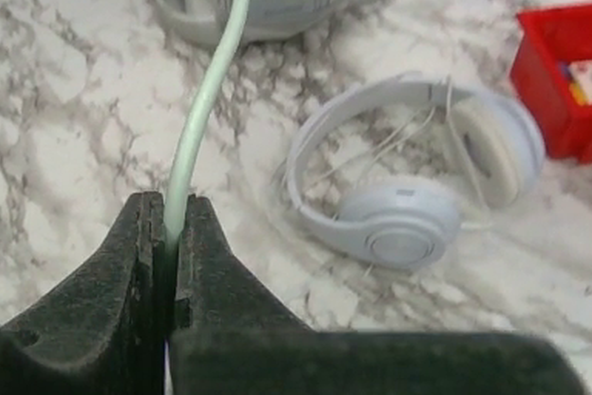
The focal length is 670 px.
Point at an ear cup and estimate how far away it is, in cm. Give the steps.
Location: (403, 205)
Edges: (376, 182), (439, 256)
Span in the image = sqrt((439 - 376)^2 + (256 - 182)^2) = 97 px
Actual span ≈ 7.3 cm
Depth = focal length * actual span / span in the image = 670 * 7.3 / 97 = 50.4 cm
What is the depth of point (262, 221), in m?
0.57
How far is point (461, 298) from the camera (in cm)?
51.3
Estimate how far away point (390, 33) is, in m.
0.69
